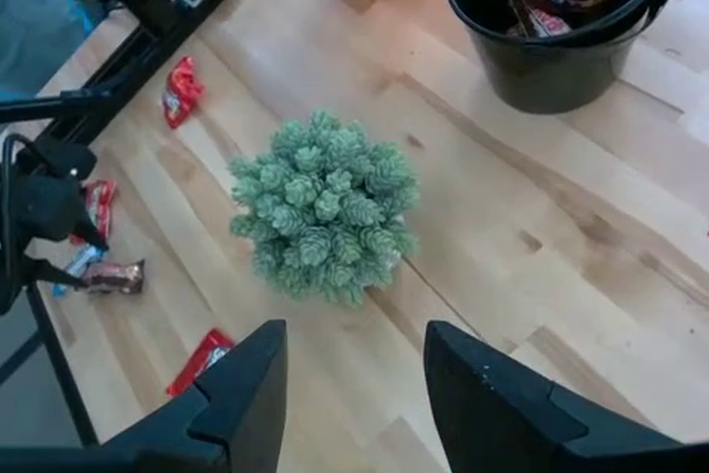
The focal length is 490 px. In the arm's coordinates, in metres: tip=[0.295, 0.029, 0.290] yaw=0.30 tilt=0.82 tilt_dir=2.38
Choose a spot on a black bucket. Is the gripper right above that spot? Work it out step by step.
Black bucket: at (551, 73)
Where the gripper would land: (525, 409)
Offset right in the picture ≈ 0.054 m
Offset up in the picture ≈ 0.227 m
Picture right, in the arm's axes = (cos(yaw), sin(yaw)) = (cos(0.30), sin(0.30)) = (0.955, 0.296)
Picture up, in the arm's axes = (-sin(yaw), cos(yaw)) = (-0.296, 0.955)
Move = offset right · picture right + offset up · picture up = 0.054 · (0.955, 0.296) + 0.227 · (-0.296, 0.955) = (-0.016, 0.233) m
Target = tip + move = (0.295, 0.029) + (-0.016, 0.233) = (0.279, 0.262) m
Distance to move = √((-0.016)² + 0.233²) = 0.234 m
Lined up (within 0.02 m)? 0.234 ≥ 0.02, so no
